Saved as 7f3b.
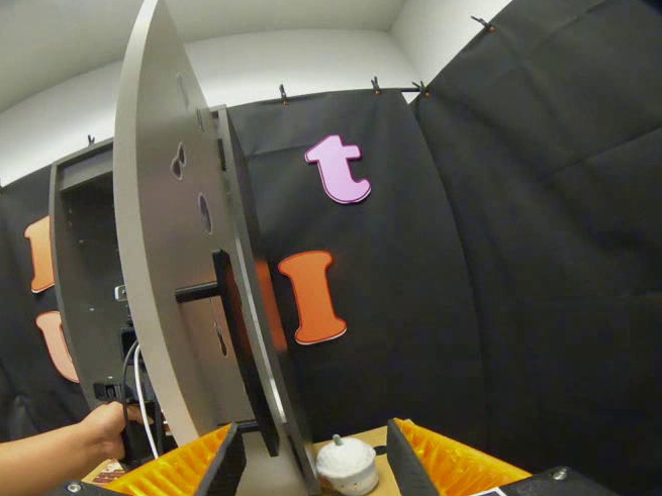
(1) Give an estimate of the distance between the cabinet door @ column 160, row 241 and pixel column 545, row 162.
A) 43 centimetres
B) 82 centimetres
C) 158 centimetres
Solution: B) 82 centimetres
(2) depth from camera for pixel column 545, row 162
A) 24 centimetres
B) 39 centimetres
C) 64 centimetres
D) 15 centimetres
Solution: C) 64 centimetres
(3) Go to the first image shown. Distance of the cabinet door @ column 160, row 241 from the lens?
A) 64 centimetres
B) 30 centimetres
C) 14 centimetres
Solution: C) 14 centimetres
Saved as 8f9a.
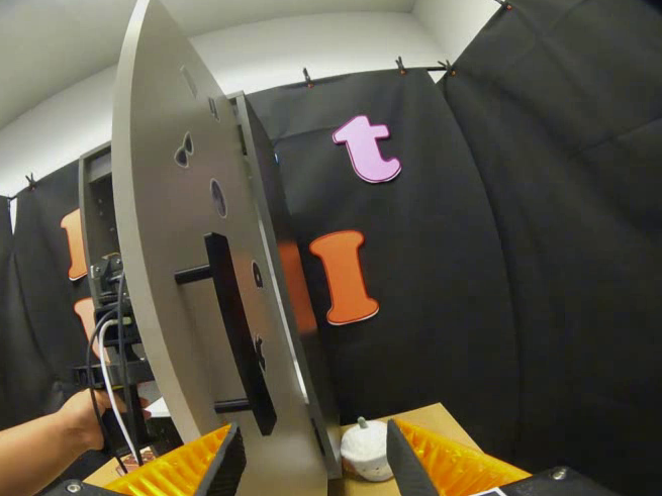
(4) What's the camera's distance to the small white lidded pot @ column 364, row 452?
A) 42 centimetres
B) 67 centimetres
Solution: A) 42 centimetres
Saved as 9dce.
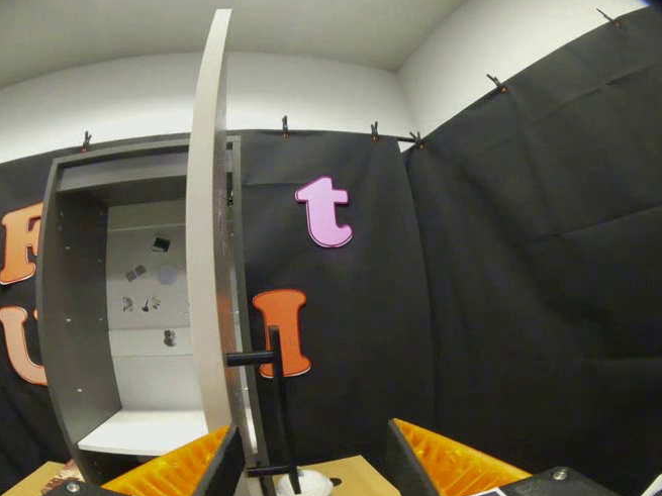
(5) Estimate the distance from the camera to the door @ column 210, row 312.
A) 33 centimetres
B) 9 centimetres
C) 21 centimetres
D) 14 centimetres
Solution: D) 14 centimetres
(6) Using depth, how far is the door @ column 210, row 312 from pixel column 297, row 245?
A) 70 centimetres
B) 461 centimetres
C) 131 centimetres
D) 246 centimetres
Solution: A) 70 centimetres
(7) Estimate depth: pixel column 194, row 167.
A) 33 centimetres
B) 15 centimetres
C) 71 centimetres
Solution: B) 15 centimetres
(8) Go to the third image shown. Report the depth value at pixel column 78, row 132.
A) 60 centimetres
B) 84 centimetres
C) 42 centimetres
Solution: B) 84 centimetres
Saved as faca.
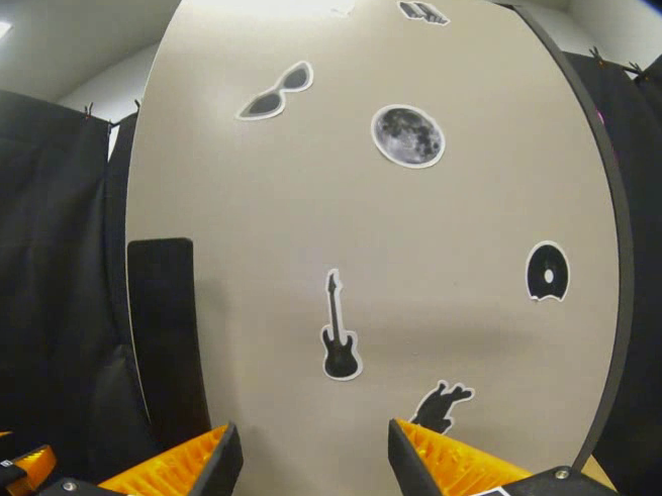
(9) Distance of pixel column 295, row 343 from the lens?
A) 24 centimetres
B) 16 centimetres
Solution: B) 16 centimetres
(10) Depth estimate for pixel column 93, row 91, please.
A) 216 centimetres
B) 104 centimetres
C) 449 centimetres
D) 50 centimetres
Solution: B) 104 centimetres
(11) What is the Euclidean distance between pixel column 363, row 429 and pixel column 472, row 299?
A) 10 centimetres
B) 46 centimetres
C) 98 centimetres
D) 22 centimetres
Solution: A) 10 centimetres
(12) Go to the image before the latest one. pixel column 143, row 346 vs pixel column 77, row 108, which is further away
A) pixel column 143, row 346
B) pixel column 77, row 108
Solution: B) pixel column 77, row 108
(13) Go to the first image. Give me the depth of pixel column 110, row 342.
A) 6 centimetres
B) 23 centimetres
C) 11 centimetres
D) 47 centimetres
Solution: D) 47 centimetres
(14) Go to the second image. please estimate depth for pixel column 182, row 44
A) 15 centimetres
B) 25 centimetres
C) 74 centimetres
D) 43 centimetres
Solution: B) 25 centimetres
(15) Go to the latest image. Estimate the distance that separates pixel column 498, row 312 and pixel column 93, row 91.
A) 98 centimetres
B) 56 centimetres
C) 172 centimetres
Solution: C) 172 centimetres
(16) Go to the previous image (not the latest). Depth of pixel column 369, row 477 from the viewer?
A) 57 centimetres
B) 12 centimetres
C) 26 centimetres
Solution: A) 57 centimetres
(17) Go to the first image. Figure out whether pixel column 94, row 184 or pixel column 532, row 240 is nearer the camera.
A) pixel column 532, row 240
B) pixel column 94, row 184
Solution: B) pixel column 94, row 184
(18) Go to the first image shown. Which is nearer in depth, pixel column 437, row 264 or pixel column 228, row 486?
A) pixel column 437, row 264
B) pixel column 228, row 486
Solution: B) pixel column 228, row 486
